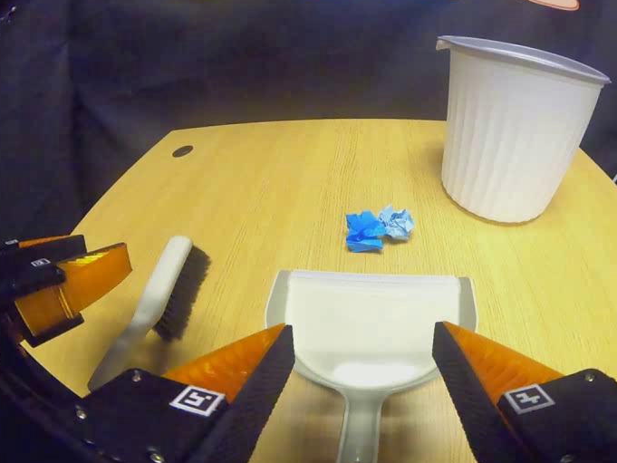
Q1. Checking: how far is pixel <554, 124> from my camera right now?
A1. about 215 mm

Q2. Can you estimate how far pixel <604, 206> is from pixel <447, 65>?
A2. about 448 mm

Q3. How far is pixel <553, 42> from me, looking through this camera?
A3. about 332 mm

